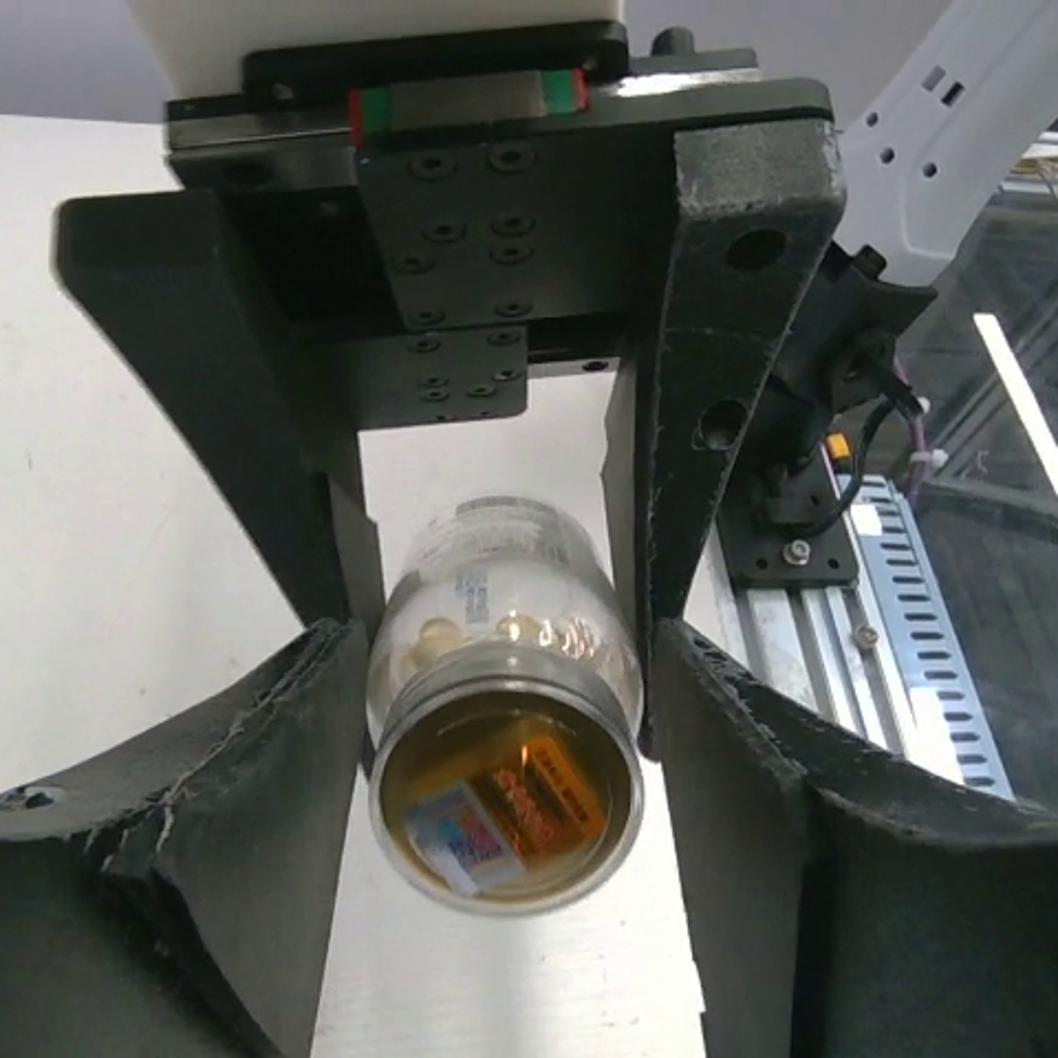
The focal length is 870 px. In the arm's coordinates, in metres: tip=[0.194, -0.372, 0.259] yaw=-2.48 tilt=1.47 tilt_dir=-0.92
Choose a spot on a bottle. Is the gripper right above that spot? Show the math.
Bottle: at (503, 662)
Going straight down, the gripper lands at: (508, 642)
Gap right in the image: about -0.002 m
Gap up in the image: about -0.012 m
Image right, in the arm's axes = (cos(yaw), sin(yaw)) = (cos(-2.48), sin(-2.48)) = (-0.789, -0.614)
Image up, in the arm's axes = (-sin(yaw), cos(yaw)) = (0.614, -0.789)
Move = gap right * image right + gap up * image up = -0.002 * (-0.789, -0.614) + (-0.012) * (0.614, -0.789) = (-0.006, 0.011) m
New position = tip + move = (0.194, -0.372) + (-0.006, 0.011) = (0.188, -0.361) m
Distance to move = sqrt((-0.006)^2 + 0.011^2) = 0.013 m
Lined up (within 0.02 m)? 0.013 < 0.02, so yes
